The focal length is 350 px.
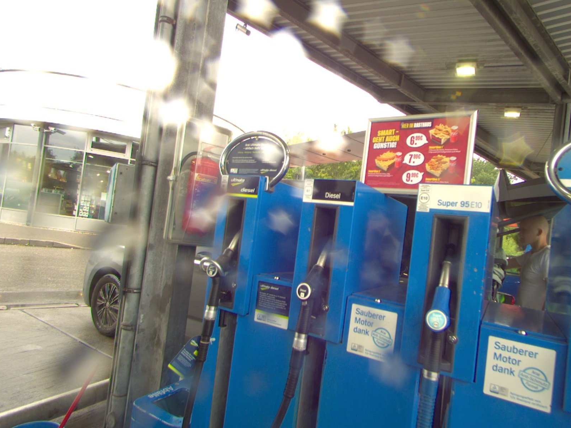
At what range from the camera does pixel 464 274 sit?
1.97 meters

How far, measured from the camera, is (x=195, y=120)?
6.42 ft

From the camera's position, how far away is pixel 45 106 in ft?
43.4

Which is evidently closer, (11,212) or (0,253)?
(0,253)

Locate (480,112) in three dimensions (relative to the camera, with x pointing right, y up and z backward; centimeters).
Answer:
(70, 35, -122)

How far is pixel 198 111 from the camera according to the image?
77.8 inches

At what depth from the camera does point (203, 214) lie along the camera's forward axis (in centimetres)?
177

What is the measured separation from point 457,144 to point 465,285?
114 cm

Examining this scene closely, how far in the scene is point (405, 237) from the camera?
1.51m

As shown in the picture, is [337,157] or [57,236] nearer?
[57,236]

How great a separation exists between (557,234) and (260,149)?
1.12 m

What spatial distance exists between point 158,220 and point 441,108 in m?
1.54

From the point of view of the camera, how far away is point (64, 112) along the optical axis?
1317cm

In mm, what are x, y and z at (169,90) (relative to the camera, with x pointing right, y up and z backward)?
(-647, 667, -2033)

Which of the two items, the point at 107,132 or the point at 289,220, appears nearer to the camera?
the point at 289,220

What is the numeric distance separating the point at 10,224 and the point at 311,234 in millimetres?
14782

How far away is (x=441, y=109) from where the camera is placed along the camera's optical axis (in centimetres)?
128

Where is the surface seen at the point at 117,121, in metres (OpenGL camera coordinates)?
(-6.17, 3.26, -13.46)

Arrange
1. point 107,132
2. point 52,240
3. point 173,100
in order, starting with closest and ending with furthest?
point 173,100
point 52,240
point 107,132

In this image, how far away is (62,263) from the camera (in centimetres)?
801

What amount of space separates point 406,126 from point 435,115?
4.1 inches

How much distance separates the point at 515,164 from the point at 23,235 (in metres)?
17.2

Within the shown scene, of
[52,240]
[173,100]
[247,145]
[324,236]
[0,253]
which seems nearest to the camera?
[247,145]
